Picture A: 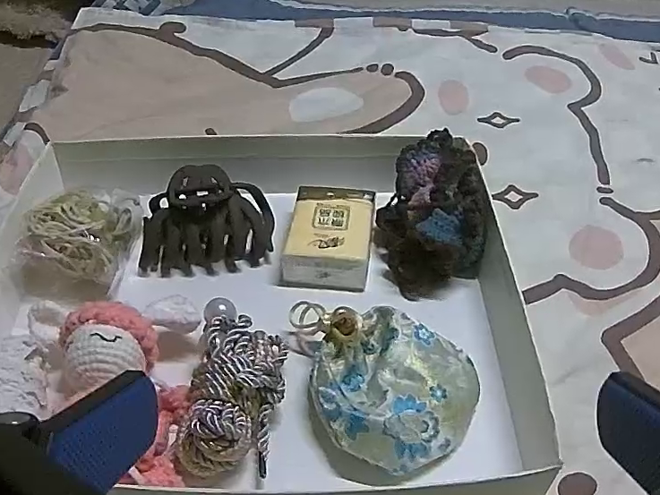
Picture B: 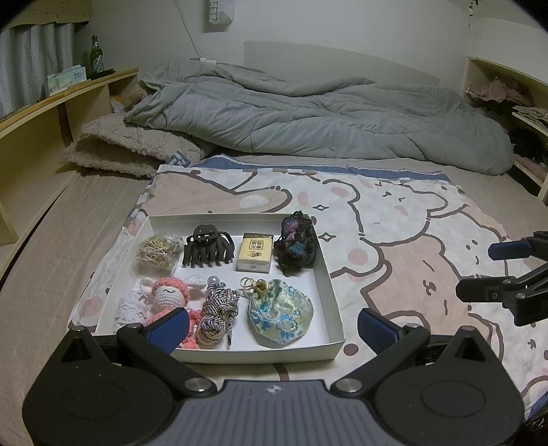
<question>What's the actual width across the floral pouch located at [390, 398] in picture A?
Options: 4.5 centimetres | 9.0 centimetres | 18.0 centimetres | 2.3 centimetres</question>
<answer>9.0 centimetres</answer>
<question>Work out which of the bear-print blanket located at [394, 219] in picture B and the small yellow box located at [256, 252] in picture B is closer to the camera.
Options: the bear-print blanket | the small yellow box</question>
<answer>the small yellow box</answer>
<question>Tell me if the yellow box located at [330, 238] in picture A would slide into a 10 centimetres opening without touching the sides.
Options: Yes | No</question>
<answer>Yes</answer>
